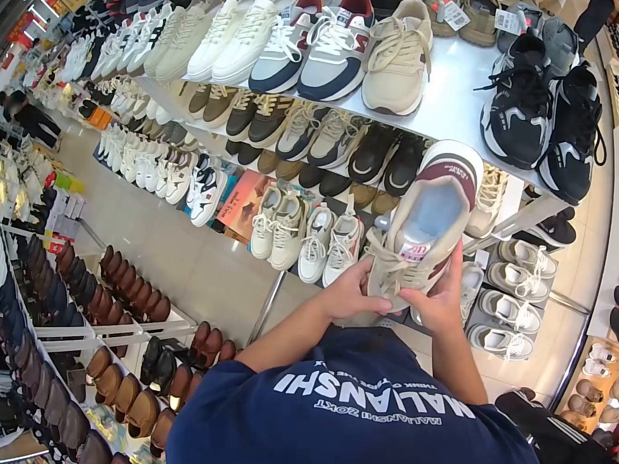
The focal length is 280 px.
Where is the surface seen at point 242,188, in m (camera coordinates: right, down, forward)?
(-0.324, -0.207, 1.316)

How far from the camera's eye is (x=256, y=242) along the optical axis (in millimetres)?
1054

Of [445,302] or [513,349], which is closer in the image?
[445,302]

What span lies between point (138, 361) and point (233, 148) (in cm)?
116.2

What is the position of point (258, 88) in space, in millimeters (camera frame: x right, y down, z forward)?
(-95, -249, 443)

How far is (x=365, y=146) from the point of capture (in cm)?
69.2

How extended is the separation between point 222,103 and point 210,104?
51 millimetres

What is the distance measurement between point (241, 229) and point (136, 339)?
0.834m

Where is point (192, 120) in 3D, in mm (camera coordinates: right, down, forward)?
(-463, -424, 965)

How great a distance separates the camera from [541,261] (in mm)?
754

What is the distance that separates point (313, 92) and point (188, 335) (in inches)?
66.40

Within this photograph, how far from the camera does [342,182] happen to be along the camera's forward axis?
108.3 cm

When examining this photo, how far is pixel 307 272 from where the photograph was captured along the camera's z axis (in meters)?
0.993

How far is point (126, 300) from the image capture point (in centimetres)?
171.3

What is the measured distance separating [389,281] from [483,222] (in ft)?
1.319

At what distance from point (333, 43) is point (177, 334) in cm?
175.7

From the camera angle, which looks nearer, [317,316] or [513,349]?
[317,316]

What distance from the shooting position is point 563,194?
286mm

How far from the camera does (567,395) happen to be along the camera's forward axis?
103.9cm

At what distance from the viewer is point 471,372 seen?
0.365m

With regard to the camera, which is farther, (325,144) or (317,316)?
(325,144)
